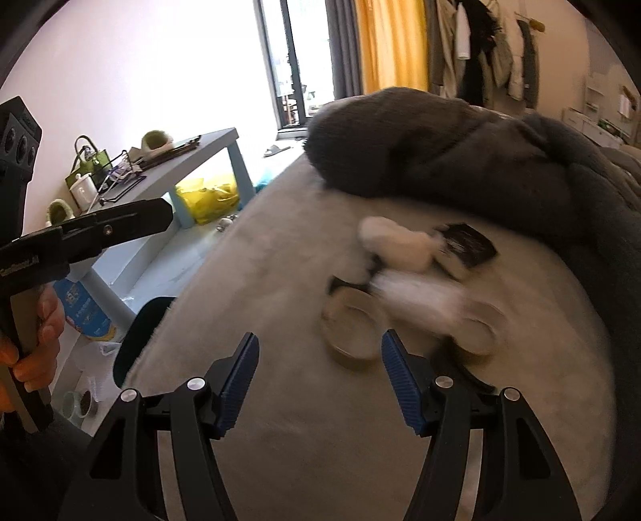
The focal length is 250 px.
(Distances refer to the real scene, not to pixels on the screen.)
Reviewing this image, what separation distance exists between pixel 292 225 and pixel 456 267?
0.169m

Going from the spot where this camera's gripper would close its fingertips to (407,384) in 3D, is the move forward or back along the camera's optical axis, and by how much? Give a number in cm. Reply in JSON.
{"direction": "back", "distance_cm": 5.0}

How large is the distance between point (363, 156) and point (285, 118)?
230.0 cm

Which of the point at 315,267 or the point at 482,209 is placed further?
the point at 482,209

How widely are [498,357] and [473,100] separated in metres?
1.762

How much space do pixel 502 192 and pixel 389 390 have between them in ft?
0.776

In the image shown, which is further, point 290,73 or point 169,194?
point 290,73

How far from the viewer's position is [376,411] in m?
0.125

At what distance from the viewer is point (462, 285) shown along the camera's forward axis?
0.632ft

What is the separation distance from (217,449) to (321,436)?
65 mm

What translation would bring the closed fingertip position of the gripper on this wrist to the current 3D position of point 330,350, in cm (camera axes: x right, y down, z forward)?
(0.5, 1.3, 2.0)

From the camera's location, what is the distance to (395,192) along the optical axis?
0.294 meters

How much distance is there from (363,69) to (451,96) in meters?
0.630

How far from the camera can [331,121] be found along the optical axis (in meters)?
0.241

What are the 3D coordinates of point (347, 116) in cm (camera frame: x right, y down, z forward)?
(3.0, -17.1, 23.3)

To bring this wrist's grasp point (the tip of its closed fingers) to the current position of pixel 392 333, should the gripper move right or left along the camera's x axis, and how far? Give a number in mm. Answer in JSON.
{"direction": "right", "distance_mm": 32}

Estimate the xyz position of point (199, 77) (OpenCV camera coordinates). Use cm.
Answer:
(-73.8, -118.1, 102.1)

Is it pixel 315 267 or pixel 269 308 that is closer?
pixel 269 308

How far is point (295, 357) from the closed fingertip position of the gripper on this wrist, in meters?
0.036

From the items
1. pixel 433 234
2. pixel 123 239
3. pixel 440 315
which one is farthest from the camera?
pixel 433 234

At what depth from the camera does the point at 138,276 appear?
0.941m

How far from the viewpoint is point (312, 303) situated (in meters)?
0.186

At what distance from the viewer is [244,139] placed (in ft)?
5.396

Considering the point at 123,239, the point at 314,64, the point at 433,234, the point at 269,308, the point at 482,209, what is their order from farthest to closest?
the point at 314,64 > the point at 482,209 > the point at 433,234 > the point at 269,308 > the point at 123,239

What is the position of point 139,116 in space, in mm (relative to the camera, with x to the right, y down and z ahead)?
(-845, -723, 743)

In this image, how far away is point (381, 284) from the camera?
16.9 cm

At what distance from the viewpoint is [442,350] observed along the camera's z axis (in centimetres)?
13.0
